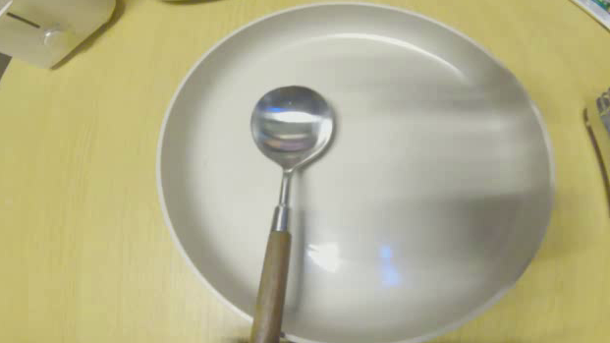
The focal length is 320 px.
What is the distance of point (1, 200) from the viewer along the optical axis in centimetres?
23.7

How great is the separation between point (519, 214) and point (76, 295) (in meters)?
0.306

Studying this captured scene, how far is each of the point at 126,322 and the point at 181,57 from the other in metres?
0.237

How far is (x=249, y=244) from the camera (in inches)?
6.62

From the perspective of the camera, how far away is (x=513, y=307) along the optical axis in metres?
0.144

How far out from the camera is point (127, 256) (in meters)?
0.189

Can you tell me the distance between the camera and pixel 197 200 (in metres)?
0.178

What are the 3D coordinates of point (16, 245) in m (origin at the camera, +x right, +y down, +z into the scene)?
(-0.279, 0.062, 0.213)

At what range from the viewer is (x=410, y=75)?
19.3cm

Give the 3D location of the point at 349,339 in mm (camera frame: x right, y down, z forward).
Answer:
(22, 83, 124)

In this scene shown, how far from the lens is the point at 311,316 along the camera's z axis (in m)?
0.143

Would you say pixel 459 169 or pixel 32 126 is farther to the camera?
pixel 32 126

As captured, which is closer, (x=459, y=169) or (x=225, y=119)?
(x=459, y=169)

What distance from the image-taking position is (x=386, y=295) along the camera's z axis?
15.0 cm

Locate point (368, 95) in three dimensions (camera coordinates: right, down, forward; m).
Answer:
(0.040, -0.055, 0.192)

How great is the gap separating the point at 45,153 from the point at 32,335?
204 millimetres

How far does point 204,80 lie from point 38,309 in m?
0.262

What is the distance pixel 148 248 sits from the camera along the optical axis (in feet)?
0.617

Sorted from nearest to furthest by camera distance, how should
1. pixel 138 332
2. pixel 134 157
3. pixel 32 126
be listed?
1. pixel 138 332
2. pixel 134 157
3. pixel 32 126

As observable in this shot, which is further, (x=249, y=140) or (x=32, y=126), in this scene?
(x=32, y=126)

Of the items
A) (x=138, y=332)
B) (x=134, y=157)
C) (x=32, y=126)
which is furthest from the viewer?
(x=32, y=126)

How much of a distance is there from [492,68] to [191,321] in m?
0.258

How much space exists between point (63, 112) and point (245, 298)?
0.274 metres
